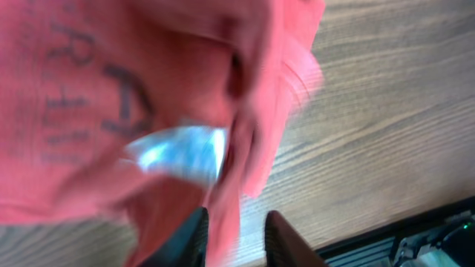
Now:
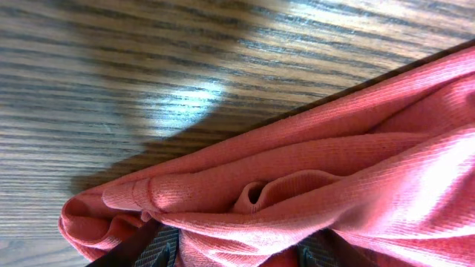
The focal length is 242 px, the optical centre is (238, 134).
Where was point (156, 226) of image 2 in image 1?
on the gripper
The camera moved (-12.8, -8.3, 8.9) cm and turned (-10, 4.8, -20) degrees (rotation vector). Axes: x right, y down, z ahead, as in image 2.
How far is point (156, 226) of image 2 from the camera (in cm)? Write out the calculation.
Match in image 1: it moves with the camera, so can't triangulate
Estimated depth: about 7.4 cm
